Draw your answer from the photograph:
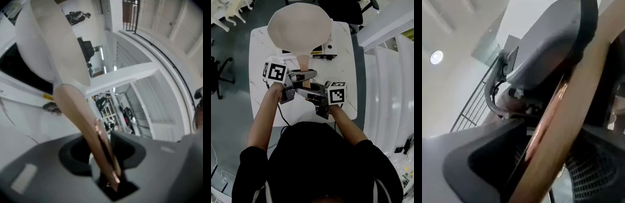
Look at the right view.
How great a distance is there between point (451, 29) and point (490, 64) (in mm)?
2584

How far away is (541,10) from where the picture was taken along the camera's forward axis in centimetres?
200.1

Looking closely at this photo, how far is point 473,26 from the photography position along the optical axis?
18.837 ft

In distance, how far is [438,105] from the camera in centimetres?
534.8

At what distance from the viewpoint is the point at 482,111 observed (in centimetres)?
528.7

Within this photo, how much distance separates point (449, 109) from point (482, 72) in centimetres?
195.0

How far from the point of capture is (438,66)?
5510mm

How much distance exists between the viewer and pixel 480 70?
556.0 centimetres

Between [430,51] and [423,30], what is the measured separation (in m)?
1.047

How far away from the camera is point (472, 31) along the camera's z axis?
18.803 ft

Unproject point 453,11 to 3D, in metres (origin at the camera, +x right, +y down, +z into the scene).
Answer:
(-3.298, -3.674, 4.926)

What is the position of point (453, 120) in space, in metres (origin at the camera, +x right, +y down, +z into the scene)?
(-2.606, 0.807, 5.246)

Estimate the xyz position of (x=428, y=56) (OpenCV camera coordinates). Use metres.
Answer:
(-4.234, -1.673, 5.365)

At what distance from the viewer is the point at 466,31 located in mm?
5719

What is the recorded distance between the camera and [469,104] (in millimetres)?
5341

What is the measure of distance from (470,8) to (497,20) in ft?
4.688

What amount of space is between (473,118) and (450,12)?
4.549m

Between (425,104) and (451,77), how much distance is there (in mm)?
1555
